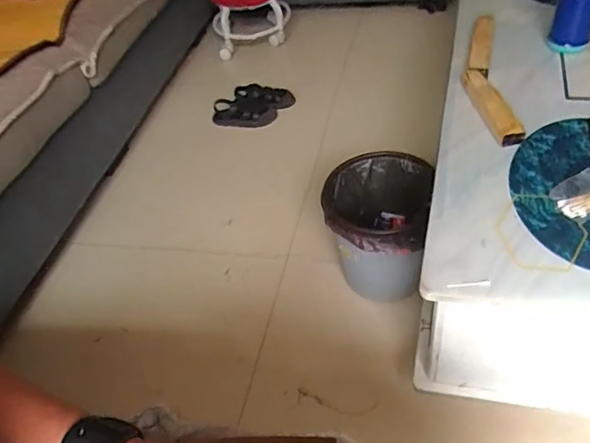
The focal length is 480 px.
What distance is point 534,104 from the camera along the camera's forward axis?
0.907 metres

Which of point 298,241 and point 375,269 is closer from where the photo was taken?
point 375,269

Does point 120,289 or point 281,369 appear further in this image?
point 120,289

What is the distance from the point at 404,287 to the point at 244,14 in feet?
4.847

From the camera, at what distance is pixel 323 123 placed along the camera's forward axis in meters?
1.734

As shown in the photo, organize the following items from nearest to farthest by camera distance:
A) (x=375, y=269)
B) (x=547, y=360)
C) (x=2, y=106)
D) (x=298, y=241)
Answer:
(x=547, y=360) → (x=375, y=269) → (x=2, y=106) → (x=298, y=241)

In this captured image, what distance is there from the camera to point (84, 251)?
140.7 cm

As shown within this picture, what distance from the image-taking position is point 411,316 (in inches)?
41.59

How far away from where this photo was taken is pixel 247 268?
1253 millimetres

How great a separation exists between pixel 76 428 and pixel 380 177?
0.873 metres

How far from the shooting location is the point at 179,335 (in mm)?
1178

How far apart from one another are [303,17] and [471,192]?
1.588m

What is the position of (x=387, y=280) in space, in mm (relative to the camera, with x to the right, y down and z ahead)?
(208, 133, 1050)

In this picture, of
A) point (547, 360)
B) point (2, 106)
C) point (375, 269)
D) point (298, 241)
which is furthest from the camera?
point (298, 241)

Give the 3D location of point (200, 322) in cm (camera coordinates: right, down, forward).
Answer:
(-22.7, 25.3, 119.0)

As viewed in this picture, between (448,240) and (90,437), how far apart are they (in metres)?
0.531

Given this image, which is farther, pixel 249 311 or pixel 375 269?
pixel 249 311

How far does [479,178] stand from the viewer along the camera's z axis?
79.6 cm

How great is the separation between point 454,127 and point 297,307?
53.9 centimetres

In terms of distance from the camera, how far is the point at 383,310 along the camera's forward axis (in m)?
1.081

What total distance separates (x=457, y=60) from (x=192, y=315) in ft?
2.760

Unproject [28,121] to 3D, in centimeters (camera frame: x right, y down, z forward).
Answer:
(-62.2, -22.6, 125.4)

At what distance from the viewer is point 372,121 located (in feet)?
5.601
